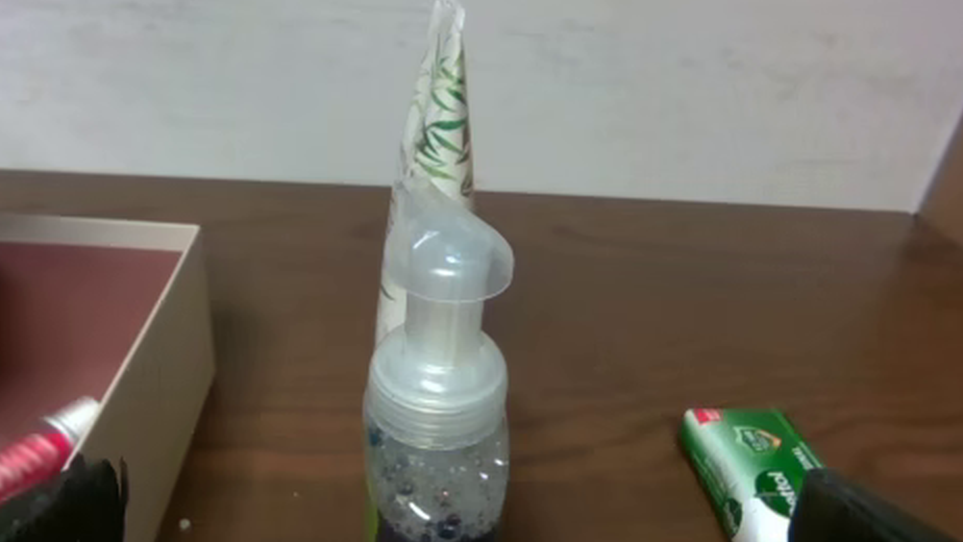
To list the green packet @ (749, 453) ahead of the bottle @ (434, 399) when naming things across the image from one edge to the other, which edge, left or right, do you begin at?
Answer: right
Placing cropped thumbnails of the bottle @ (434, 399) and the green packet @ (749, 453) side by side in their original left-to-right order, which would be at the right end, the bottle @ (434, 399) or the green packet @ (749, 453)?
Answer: the green packet
